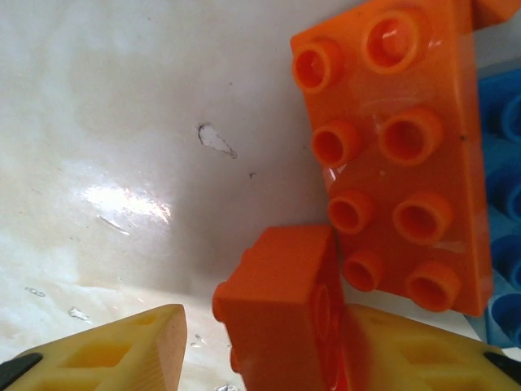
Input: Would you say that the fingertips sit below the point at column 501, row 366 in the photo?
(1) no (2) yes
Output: (1) no
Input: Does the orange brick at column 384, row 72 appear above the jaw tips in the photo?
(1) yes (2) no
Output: (1) yes
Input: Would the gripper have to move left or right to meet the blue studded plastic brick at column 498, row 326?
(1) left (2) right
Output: (2) right
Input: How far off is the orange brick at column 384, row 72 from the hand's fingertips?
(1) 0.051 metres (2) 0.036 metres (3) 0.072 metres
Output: (3) 0.072 metres
